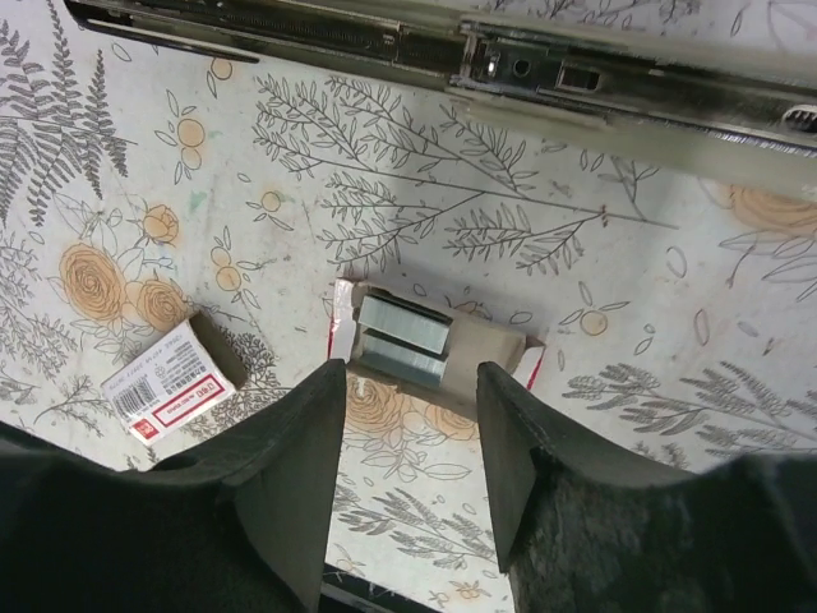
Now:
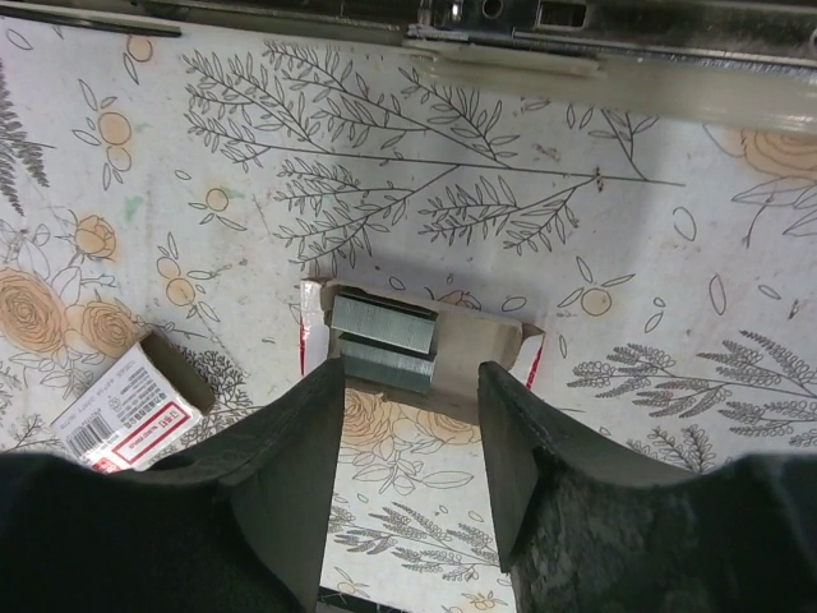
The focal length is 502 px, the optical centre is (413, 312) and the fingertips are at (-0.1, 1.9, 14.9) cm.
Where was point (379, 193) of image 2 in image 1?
[412, 210]
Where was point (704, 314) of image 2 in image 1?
[688, 343]
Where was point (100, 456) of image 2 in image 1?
[140, 417]
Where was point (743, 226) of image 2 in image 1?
[728, 269]
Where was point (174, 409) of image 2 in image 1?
[211, 381]
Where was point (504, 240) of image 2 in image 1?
[517, 261]
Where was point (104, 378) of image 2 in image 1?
[153, 348]
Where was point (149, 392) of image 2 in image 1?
[192, 364]
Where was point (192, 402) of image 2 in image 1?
[227, 377]
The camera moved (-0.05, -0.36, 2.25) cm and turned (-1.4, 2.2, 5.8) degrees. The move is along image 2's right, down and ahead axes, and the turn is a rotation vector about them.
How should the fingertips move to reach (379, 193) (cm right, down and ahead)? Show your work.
Same point in image 1: (412, 210)
Lens distortion: small
Corrected for the turn = (412, 210) rotated by (1.4, -2.2, -5.8) degrees = (382, 199)
Shift in y = 199 − 193 = 6 px, too small to triangulate
Estimated depth ≈ 16.0 cm
Right of the camera = (x − centre x) × depth / focal length = (379 − 413) × 16.0 / 502 = -1.1 cm
Down from the camera = (y − centre y) × depth / focal length = (193 − 312) × 16.0 / 502 = -3.8 cm
From the fingertips = (right, down, depth) − fingertips = (-1.1, -3.8, 16.0) − (-0.1, 1.9, 14.9) = (-1.0, -5.7, 1.1) cm
If I closed now, would that point be between the fingertips? no
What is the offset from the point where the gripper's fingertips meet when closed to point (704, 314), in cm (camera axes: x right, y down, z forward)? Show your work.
Same point in image 1: (688, 343)
Lens distortion: small
Corrected for the turn = (688, 343) rotated by (1.4, -2.2, -5.8) degrees = (664, 304)
Shift in x = 664 − 704 = -40 px
Pixels from centre = 664 − 413 = 251 px
Depth = (focal length × move right − pixels from centre × move ahead) / shift = (502 × (-0.05) − 251 × 2.25) / (-40) = (-25.1 − 564.75) / (-40) = -589.85 / (-40) = 14.7 cm
Right of the camera = (x − centre x) × depth / focal length = (704 − 413) × 14.7 / 502 = 8.5 cm
Down from the camera = (y − centre y) × depth / focal length = (314 − 312) × 14.7 / 502 = 0.1 cm
From the fingertips = (right, down, depth) − fingertips = (8.5, 0.1, 14.7) − (-0.1, 1.9, 14.9) = (8.6, -1.8, -0.2) cm
If I closed now, would that point be between the fingertips? no
